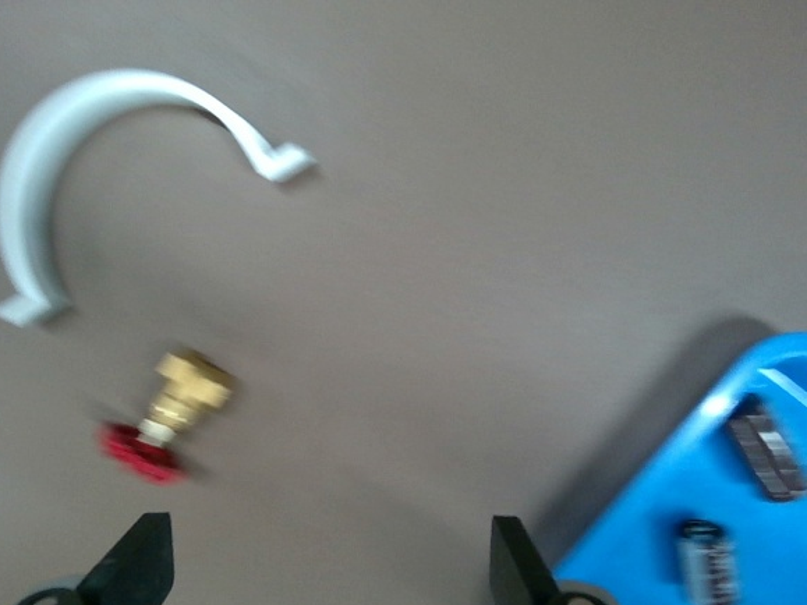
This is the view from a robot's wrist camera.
Prompt: If I tell a helper to swap the capacitors @ (707, 561) with the brass valve @ (180, 404), in which direction would they carry the brass valve @ (180, 404) across the image, left or right?
1: right
2: left
Response: 1

Prompt: If the image were cropped to keep only x < width / 2, would the brass valve @ (180, 404) be cut out?
1: yes
2: no
Response: 2

Prompt: Placing cropped thumbnails of the white curved clip @ (35, 170) and the capacitors @ (707, 561) side by side in their original left-to-right order, which would be at the right end, the capacitors @ (707, 561) or the white curved clip @ (35, 170)?
1: the white curved clip
2: the capacitors
Response: 2

Prompt: Rotating the picture 90 degrees counterclockwise, which would sit farther left, the brass valve @ (180, 404) or the capacitors @ (707, 561)?
1: the brass valve
2: the capacitors
Response: 1

